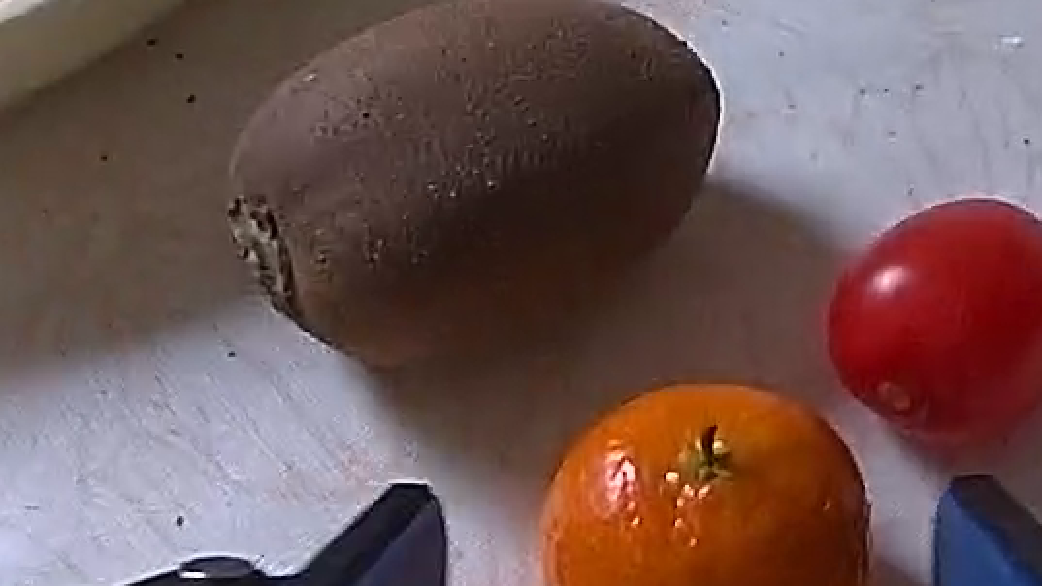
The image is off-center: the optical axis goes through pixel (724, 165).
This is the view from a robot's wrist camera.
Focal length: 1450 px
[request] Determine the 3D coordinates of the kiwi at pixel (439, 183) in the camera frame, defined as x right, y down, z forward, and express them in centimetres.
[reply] [-3.0, -0.1, 17.3]
